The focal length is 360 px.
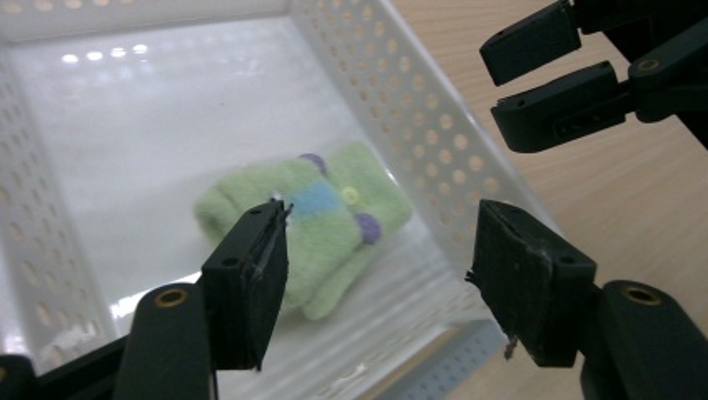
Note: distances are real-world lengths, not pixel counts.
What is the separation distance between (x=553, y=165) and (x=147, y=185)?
0.326 meters

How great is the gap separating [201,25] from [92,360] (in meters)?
0.272

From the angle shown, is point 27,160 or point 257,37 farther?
point 257,37

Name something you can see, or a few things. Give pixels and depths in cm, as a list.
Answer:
- folded green fleece sock [313,225]: 18.4 cm
- white perforated basket [401,109]: 23.7 cm
- light wood table [652,207]: 34.7 cm

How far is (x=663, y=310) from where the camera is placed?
0.061m

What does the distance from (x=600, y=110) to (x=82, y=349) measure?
208 millimetres

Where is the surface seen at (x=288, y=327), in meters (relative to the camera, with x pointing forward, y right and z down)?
(0.198, -0.035, 0.071)

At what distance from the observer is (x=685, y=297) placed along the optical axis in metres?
0.307

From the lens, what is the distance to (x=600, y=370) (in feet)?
0.207

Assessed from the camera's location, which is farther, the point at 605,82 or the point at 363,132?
the point at 363,132

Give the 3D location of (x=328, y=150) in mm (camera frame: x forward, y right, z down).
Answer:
(259, -17, -35)

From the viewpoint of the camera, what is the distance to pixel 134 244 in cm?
19.4

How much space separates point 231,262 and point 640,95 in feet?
0.441

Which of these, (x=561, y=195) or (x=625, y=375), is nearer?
(x=625, y=375)

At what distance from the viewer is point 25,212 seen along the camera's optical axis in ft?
0.460

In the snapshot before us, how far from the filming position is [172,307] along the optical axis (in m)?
0.065

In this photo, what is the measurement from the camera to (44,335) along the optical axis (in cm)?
11.2

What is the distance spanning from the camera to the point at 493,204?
0.096 metres
